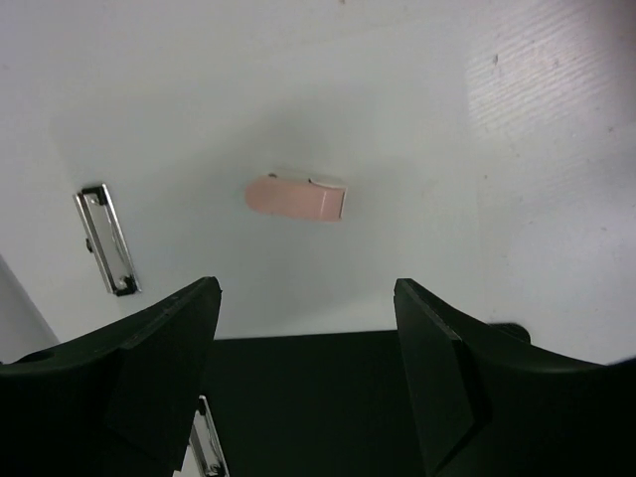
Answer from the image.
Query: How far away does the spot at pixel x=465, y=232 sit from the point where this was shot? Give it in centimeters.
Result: approximately 26.8 centimeters
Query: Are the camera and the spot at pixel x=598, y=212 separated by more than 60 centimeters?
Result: no
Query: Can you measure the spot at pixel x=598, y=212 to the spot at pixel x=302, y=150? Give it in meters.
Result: approximately 0.199 meters
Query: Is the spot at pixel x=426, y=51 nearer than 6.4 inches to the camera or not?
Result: no
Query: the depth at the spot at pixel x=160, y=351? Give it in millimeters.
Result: approximately 97 millimeters
